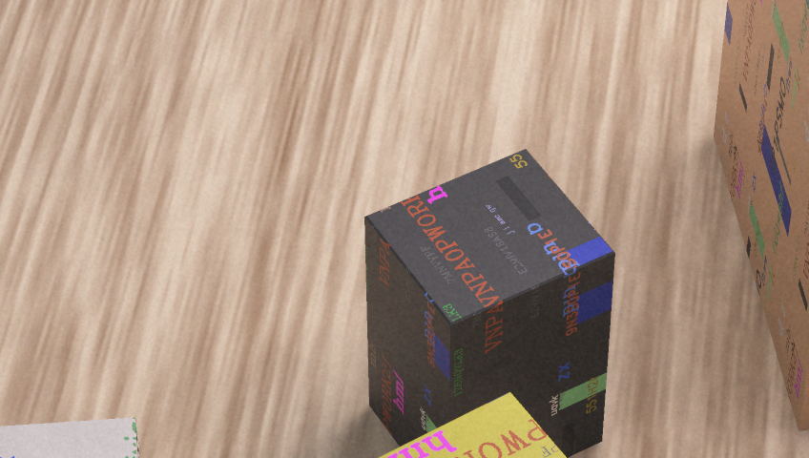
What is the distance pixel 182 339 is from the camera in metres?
1.233

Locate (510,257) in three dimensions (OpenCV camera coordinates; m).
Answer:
(0.042, 0.011, 1.104)

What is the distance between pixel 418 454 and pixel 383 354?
0.224 meters

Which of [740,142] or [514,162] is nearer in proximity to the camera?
[514,162]

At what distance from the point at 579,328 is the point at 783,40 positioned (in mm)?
145

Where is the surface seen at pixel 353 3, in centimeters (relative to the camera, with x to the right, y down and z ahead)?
(-2.5, -11.0, 138.1)

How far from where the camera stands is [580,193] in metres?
1.292

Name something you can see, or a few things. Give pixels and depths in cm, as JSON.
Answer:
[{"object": "box", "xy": [488, 305], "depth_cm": 108.7}]

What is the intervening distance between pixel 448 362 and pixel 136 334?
0.192m

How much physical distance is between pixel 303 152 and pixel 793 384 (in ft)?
0.856

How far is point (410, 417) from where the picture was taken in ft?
3.816

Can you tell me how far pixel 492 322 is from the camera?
1094mm

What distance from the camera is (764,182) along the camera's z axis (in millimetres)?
1213

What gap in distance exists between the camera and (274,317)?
4.073 feet

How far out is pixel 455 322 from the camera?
1.082 meters

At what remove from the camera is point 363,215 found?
4.211 ft

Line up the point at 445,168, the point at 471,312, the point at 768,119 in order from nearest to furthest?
the point at 471,312 < the point at 768,119 < the point at 445,168

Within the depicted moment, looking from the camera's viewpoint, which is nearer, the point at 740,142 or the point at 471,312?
the point at 471,312
